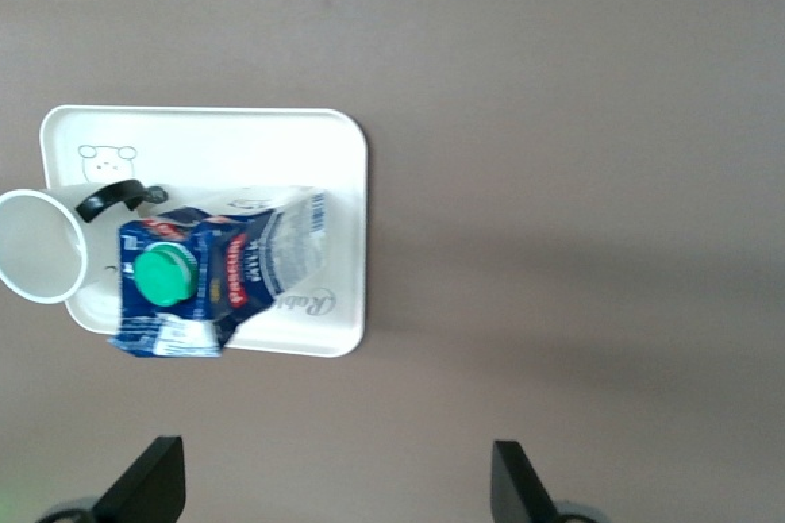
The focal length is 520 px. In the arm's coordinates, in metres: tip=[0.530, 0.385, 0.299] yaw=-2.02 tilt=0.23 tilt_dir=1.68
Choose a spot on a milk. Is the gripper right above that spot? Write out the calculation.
Milk: at (207, 283)
Going straight down, the gripper lands at: (429, 250)
Offset right in the image ≈ -0.100 m
Offset up in the image ≈ 0.022 m, ignoring height (the point only appears below the landing spot because of the viewpoint)
Image right, in the arm's axes = (cos(yaw), sin(yaw)) = (cos(-2.02), sin(-2.02)) = (-0.434, -0.901)
Image up, in the arm's axes = (-sin(yaw), cos(yaw)) = (0.901, -0.434)
Move = offset right × image right + offset up × image up = -0.100 × (-0.434, -0.901) + 0.022 × (0.901, -0.434) = (0.063, 0.081) m
New position = tip + move = (0.530, 0.385) + (0.063, 0.081) = (0.593, 0.466) m
Length of the move = √(0.063² + 0.081²) = 0.103 m
Lined up (within 0.02 m)? 0.103 ≥ 0.02, so no
